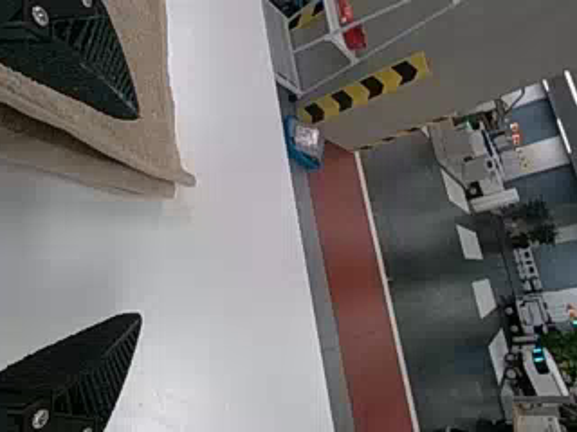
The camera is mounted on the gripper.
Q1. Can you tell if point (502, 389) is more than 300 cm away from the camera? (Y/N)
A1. Y

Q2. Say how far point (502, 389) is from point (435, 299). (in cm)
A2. 286.4 cm

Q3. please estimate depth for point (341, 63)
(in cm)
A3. 220.8 cm

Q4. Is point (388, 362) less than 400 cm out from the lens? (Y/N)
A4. Y

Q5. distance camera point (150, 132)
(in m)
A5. 0.320 m

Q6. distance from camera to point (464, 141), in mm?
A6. 6638 mm

